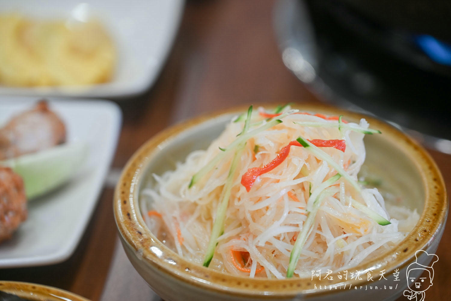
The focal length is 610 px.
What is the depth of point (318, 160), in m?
0.26
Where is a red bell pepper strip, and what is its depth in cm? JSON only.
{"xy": [283, 156], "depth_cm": 25.3}
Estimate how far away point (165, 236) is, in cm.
27.3
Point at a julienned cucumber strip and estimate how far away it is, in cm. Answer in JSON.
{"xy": [222, 209], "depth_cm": 25.4}
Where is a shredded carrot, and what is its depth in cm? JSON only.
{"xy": [241, 261], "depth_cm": 25.0}
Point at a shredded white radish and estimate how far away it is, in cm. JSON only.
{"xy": [275, 203], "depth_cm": 24.7}
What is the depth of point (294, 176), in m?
0.25
